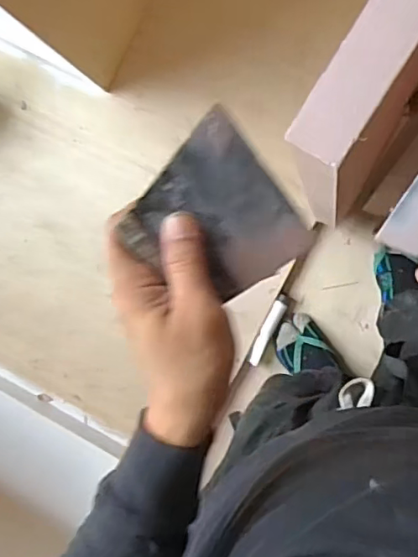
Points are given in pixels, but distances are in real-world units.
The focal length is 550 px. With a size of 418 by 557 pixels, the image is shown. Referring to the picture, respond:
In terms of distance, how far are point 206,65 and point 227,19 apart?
103mm

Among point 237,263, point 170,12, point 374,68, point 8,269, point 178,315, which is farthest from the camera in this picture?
point 8,269

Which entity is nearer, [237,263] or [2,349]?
[237,263]

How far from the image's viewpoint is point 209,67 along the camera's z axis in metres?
1.148

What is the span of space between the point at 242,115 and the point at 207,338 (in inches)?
37.20

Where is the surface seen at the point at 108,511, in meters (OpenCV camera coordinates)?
(-0.060, 0.140, 0.349)

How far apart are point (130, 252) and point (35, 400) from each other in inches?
45.65

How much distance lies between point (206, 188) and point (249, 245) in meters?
0.049

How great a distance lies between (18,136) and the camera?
1.358 metres

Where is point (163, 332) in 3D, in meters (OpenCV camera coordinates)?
(-0.026, 0.030, 0.319)

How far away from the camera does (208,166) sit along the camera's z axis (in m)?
0.333

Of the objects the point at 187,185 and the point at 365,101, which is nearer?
the point at 187,185

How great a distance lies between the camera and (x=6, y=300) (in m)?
1.687

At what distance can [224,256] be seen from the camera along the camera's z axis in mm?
357

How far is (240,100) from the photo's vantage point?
3.856 feet

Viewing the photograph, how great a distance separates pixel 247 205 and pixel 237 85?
2.952ft

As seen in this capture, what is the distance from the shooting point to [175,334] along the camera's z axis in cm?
31.8

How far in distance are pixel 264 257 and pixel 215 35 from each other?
91.8 centimetres

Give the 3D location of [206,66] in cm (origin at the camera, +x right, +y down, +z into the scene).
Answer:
(-0.6, -45.1, 114.7)

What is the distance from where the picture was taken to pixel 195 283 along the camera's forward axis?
1.052 ft

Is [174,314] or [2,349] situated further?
[2,349]

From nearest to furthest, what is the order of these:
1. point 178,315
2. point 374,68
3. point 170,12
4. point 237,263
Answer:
1. point 178,315
2. point 237,263
3. point 374,68
4. point 170,12

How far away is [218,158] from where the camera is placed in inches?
13.14
